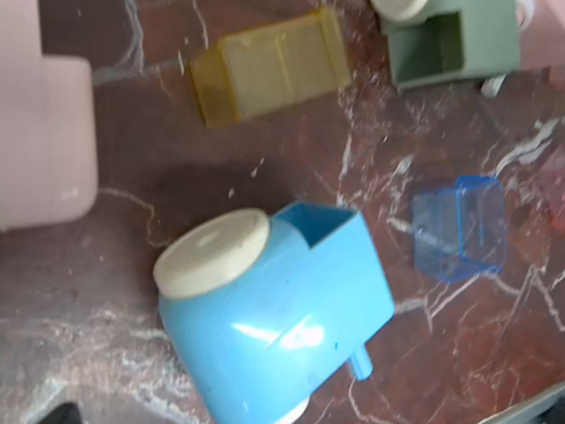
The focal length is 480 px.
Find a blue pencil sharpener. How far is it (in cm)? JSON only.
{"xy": [275, 295], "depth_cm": 17.7}
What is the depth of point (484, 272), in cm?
33.6
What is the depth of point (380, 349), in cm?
28.2
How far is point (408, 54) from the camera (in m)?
0.29
